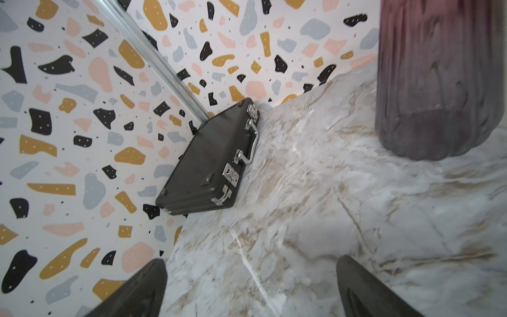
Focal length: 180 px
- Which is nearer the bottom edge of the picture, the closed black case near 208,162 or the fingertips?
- The fingertips are closer to the bottom edge than the closed black case near 208,162.
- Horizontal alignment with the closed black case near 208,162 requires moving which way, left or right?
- From what I can see, left.
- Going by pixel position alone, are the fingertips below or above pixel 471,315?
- In the image, the fingertips are above pixel 471,315.
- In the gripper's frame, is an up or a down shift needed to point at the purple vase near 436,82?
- Go up.
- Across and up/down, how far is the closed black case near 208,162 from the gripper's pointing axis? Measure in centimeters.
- Go 9.0 cm left and 8.0 cm down.
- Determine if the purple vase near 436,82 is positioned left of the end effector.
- no
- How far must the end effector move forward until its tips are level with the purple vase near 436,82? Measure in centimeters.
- About 10.6 cm, forward only.
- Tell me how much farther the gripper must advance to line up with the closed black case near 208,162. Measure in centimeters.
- Approx. 28.2 cm.
